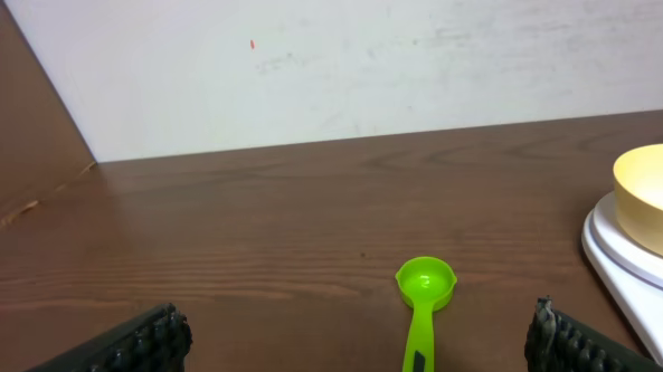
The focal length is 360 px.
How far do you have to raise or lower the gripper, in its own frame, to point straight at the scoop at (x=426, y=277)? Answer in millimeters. 119 mm down
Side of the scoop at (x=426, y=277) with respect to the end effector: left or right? right
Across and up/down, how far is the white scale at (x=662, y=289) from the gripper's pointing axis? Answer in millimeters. 211 mm right, then 93 mm down
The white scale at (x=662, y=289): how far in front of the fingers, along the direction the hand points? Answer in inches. around 5.0 in
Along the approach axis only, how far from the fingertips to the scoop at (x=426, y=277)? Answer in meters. around 0.174 m
